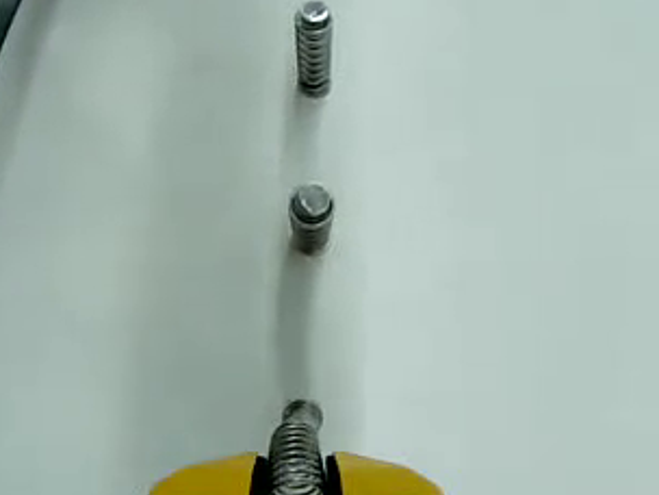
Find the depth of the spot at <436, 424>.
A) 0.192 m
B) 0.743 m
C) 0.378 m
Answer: A
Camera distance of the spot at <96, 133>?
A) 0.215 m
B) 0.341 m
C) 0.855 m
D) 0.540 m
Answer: A
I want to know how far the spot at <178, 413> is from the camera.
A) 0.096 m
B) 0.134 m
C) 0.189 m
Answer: C
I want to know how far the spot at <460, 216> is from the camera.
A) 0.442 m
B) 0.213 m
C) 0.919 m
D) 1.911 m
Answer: B
